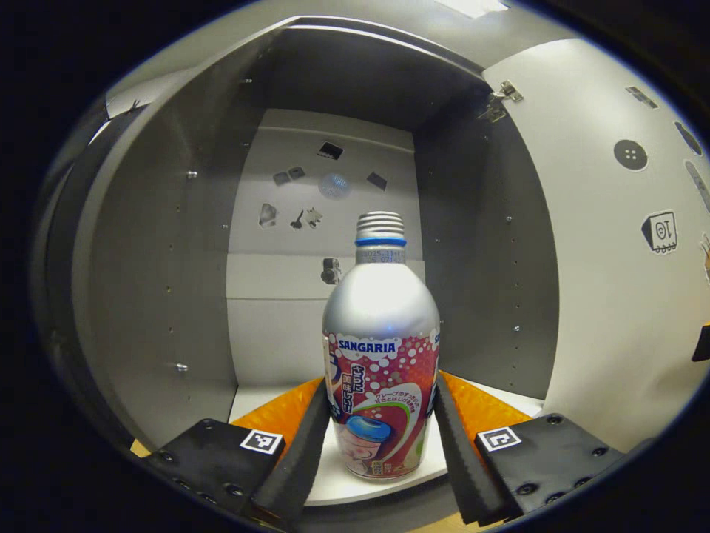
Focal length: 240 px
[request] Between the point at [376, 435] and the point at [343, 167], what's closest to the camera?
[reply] the point at [376, 435]
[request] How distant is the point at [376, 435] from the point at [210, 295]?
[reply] ~0.257 m
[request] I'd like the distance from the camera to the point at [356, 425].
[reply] ~0.096 m
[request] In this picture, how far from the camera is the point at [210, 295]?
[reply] ~0.257 m
